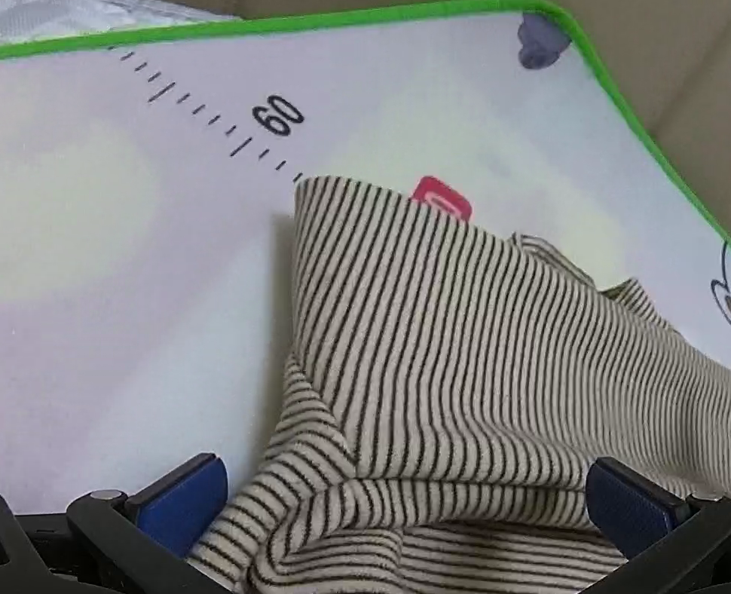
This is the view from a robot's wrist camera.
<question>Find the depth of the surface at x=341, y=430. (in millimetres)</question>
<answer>Looks like 136 mm.</answer>
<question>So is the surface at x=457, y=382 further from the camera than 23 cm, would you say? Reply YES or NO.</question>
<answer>NO</answer>
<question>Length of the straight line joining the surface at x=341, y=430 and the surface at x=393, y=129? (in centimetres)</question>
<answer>approx 22.8 cm</answer>
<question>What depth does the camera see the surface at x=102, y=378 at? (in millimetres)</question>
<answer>The surface at x=102, y=378 sits about 148 mm away.</answer>
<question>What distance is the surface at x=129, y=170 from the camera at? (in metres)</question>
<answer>It's 0.205 m away.</answer>
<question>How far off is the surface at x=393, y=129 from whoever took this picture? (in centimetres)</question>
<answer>Roughly 32.1 cm from the viewpoint.</answer>
